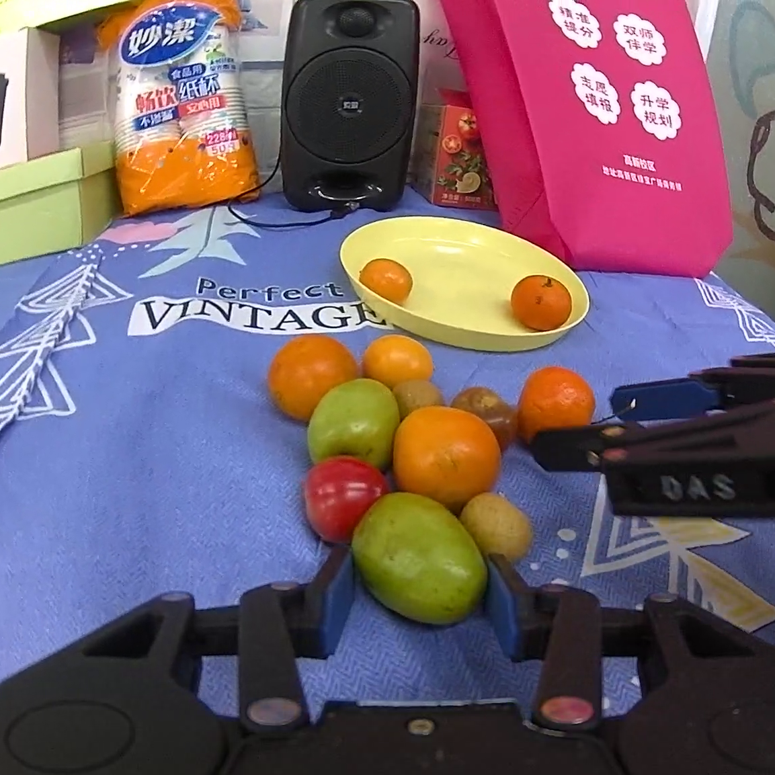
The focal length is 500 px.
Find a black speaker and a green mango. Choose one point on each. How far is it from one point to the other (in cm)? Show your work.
Black speaker: pixel (353, 52), depth ≈ 35.2 cm
Green mango: pixel (420, 562), depth ≈ 13.9 cm
Offset in the image plane ≈ 39.4 cm
Depth offset = 35.2 − 13.9 = 21.3 cm
Distance = √(offset in the image plane² + depth offset²) = √(39.4² + 21.3²) = 44.8 cm
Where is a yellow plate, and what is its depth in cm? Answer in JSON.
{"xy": [465, 268], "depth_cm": 38.5}
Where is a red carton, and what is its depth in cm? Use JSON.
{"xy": [450, 162], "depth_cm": 45.8}
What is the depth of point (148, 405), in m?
0.222
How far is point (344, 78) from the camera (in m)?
0.366
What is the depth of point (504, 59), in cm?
34.9
